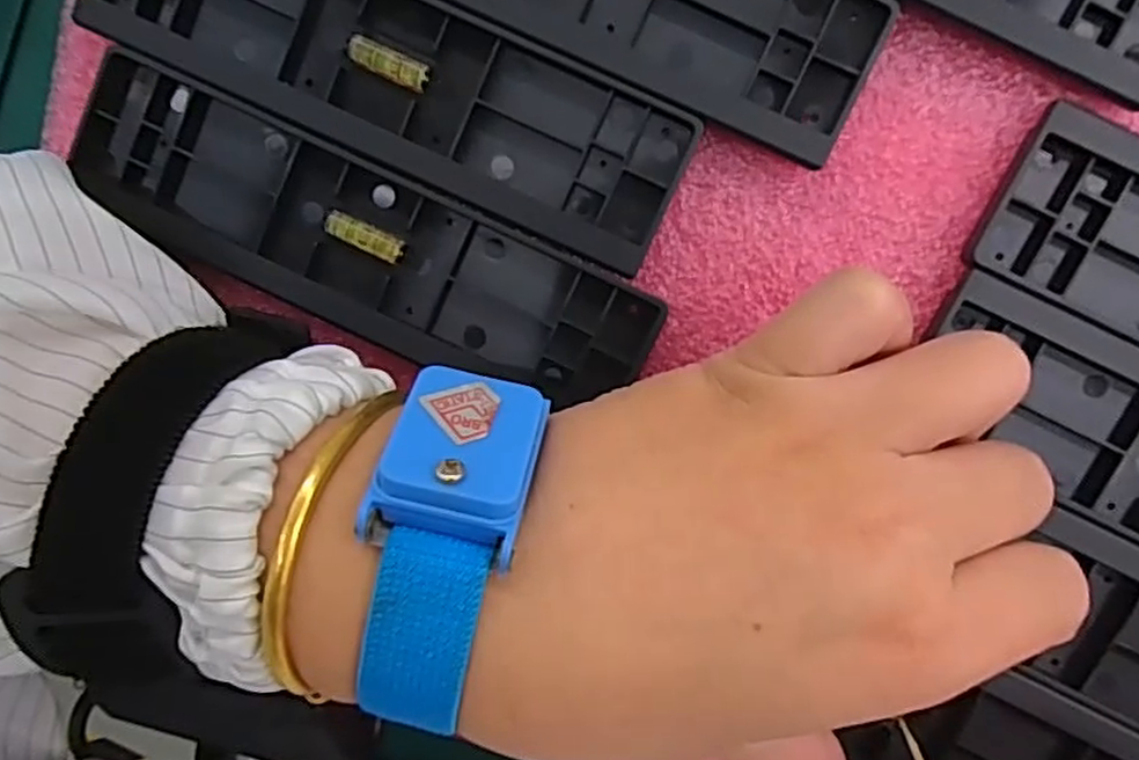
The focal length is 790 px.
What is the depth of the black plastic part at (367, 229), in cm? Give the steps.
Edges: (81, 123), (634, 379)
Actual size ≈ 15.9 cm
Apparent size = √((634 - 81)² + (379 - 123)²) = 609 px
Depth = focal length × actual size / apparent size = 790 × 15.9 / 609 = 20.6 cm
